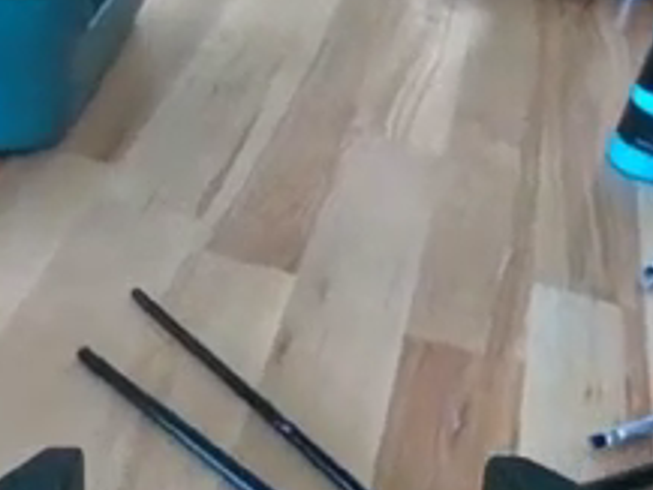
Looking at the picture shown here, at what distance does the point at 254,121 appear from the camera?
46.5 cm

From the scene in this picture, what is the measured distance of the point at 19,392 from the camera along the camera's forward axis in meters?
0.30

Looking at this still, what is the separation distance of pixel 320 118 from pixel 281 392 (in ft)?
0.61

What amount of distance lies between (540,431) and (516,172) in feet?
0.54

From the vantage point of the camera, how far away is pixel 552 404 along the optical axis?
0.34 meters

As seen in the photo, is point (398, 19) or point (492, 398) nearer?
point (492, 398)

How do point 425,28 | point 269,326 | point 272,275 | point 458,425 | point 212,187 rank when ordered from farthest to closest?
point 425,28 → point 212,187 → point 272,275 → point 269,326 → point 458,425

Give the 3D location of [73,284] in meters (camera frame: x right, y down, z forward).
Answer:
(-0.094, 0.014, 0.352)

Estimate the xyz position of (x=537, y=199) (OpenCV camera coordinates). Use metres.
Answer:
(0.091, -0.019, 0.448)

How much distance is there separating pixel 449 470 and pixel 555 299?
0.11 m

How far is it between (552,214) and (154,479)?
9.03 inches

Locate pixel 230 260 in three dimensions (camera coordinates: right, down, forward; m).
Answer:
(-0.038, 0.006, 0.379)

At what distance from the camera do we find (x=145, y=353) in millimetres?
329

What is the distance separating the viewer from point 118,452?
29.2 centimetres

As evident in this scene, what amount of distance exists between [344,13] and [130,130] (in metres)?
0.18

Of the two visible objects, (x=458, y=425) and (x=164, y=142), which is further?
(x=164, y=142)

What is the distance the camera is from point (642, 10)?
64.3cm

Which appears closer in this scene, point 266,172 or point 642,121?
point 266,172

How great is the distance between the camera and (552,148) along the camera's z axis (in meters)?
0.49

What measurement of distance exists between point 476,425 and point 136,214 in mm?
159

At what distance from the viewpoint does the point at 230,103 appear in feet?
1.56

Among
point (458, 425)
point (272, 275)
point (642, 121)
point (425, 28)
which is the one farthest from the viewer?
point (425, 28)

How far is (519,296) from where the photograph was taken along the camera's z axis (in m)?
0.39
